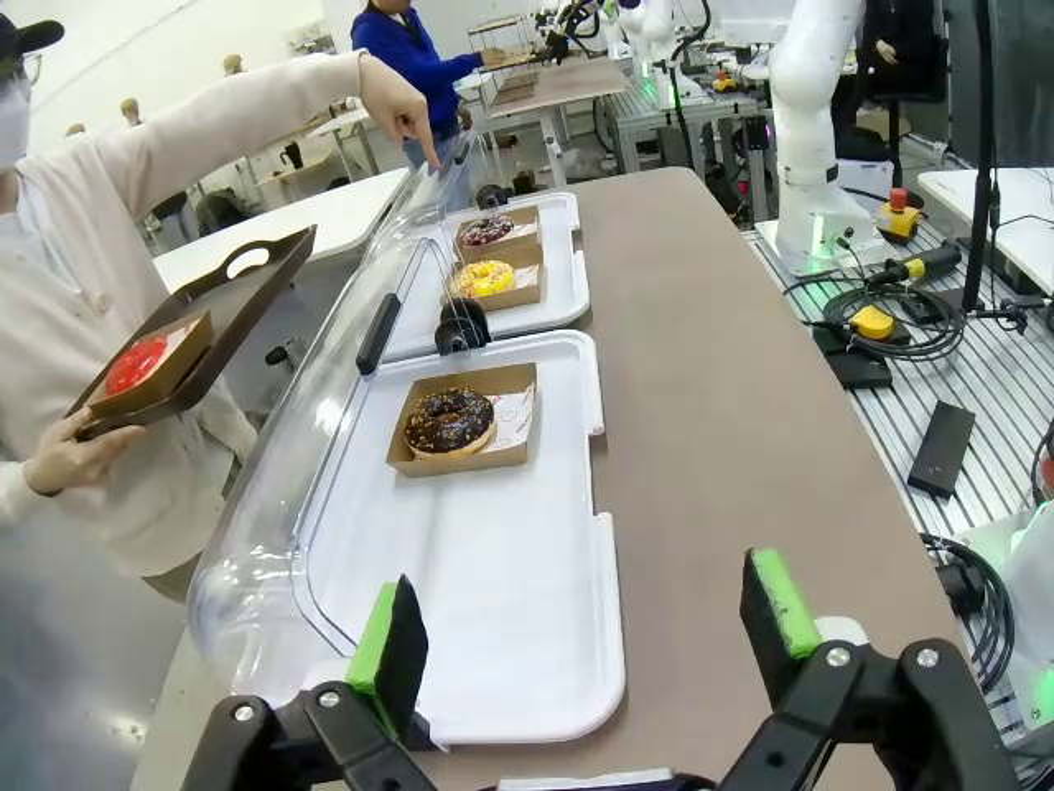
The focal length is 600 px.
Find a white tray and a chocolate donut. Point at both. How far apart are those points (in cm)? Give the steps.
White tray: pixel (503, 551), depth ≈ 48.4 cm
Chocolate donut: pixel (452, 421), depth ≈ 58.7 cm
Offset in the image plane ≈ 11.8 cm
Depth offset = 58.7 - 48.4 = 10.3 cm
Straight-line distance = sqrt(offset in the image plane^2 + depth offset^2) = sqrt(11.8^2 + 10.3^2) = 15.7 cm
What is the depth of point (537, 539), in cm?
48.3
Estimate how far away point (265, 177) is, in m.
4.132
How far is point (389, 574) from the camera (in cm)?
49.1
